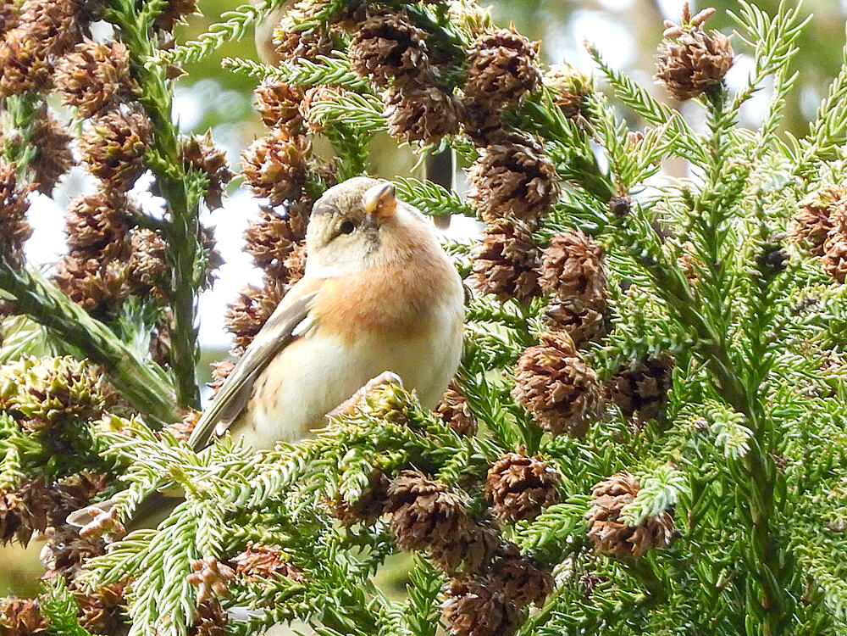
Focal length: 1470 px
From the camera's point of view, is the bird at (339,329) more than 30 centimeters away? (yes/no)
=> Yes
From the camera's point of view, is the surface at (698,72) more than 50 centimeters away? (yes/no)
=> No
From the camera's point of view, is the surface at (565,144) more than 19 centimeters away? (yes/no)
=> Yes
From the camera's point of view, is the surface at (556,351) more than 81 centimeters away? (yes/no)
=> No
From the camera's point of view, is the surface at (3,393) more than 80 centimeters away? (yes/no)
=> No
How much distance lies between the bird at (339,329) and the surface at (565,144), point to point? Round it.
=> 13 centimeters
